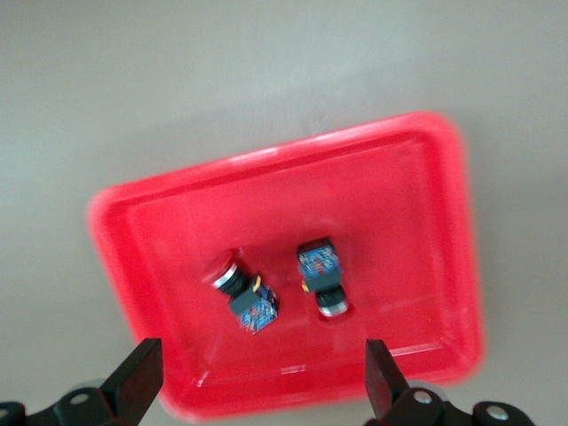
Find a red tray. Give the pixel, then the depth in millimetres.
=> (398,203), 326 mm
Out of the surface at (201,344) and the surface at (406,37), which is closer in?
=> The surface at (406,37)
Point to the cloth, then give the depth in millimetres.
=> Not visible
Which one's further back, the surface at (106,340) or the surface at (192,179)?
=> The surface at (106,340)
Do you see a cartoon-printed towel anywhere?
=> No
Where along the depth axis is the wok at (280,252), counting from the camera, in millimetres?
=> Can't see any wok
